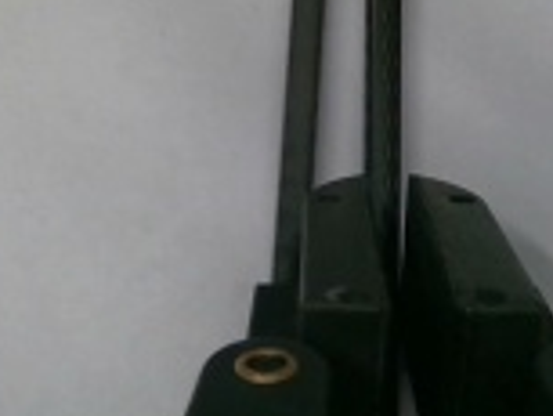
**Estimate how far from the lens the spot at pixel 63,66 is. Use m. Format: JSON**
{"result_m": 0.126}

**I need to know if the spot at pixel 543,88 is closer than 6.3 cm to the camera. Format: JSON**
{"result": false}

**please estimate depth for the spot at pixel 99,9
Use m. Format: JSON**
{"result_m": 0.128}

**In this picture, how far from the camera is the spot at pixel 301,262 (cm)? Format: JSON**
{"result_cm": 8.1}

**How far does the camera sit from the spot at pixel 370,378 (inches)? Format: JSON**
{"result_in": 2.9}

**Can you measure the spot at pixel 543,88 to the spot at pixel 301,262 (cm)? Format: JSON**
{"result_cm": 6.0}

